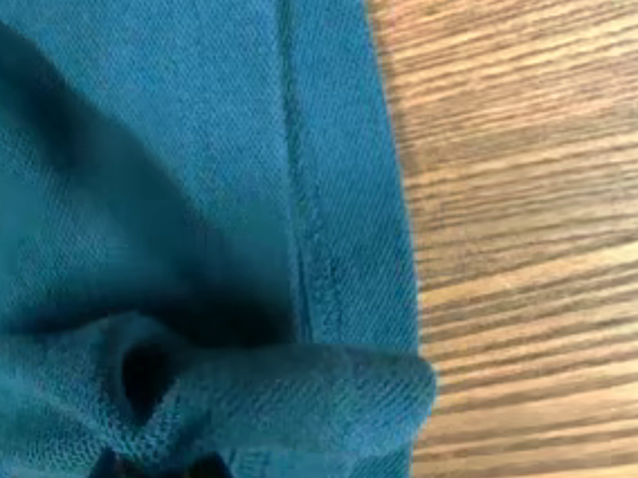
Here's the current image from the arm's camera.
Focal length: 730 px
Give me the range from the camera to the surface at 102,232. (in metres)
0.157 m
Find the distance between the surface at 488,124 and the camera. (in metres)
0.152 m
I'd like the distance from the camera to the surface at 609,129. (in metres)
0.150 m
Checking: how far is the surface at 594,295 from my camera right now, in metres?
0.162 m
